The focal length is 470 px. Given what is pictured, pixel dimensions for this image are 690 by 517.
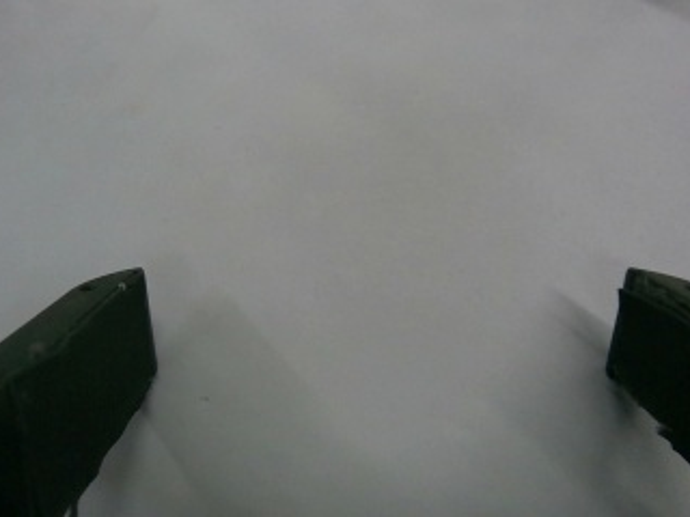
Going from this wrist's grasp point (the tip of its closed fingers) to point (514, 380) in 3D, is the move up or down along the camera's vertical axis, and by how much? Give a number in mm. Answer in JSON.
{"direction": "down", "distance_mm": 18}

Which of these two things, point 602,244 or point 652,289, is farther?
point 602,244

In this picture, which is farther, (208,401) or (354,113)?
(354,113)

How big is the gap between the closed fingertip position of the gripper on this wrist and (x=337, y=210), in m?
0.020

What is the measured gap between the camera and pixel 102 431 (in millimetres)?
69

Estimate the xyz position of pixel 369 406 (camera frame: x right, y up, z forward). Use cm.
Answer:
(0.5, -2.9, 9.4)

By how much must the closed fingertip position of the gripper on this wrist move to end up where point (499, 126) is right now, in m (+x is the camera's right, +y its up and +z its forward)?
(0.034, 0.041, 0.011)

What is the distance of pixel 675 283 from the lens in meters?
0.075

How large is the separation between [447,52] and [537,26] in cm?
3.0

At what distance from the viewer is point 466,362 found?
97 millimetres

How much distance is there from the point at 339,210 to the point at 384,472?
0.191 feet

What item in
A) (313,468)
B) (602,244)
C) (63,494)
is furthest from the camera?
(602,244)

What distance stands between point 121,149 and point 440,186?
8.2 centimetres

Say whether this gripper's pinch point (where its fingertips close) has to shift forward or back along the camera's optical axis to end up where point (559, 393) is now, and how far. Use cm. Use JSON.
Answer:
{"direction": "back", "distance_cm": 1.8}

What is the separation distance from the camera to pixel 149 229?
0.362ft

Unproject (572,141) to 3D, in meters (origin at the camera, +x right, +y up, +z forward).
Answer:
(0.059, 0.030, 0.122)

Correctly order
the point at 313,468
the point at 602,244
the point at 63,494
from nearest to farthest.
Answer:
the point at 63,494, the point at 313,468, the point at 602,244

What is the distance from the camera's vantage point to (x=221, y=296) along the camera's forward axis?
0.339ft

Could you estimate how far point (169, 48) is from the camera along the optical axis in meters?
0.136

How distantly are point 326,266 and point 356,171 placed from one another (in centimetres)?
2.7

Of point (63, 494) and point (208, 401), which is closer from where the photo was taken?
point (63, 494)

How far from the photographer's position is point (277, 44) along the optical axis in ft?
0.448

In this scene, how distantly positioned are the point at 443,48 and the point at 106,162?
98 mm

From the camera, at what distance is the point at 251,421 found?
0.092 metres

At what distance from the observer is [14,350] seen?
0.193 ft

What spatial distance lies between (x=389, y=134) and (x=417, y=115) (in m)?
0.010

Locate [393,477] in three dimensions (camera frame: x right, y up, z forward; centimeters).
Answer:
(0.9, -4.1, 8.8)
